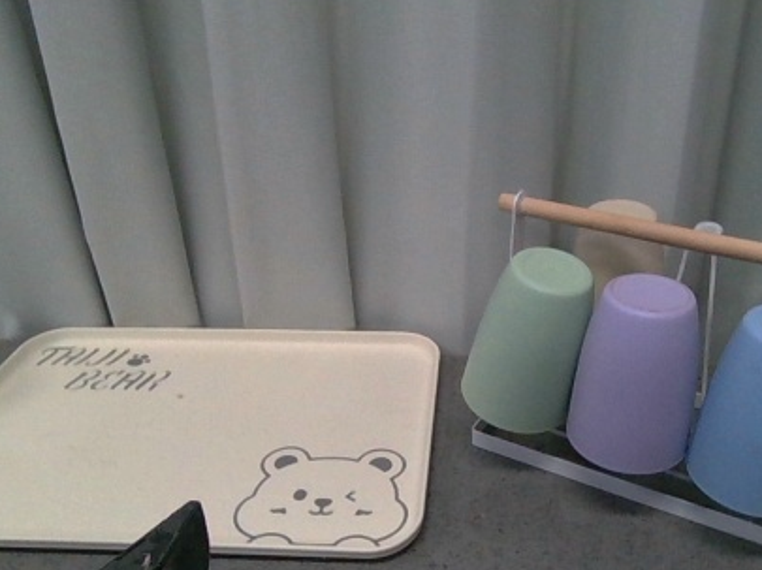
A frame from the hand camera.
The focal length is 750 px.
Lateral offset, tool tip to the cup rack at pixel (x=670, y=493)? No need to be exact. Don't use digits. one hundred forty-five millimetres to the right
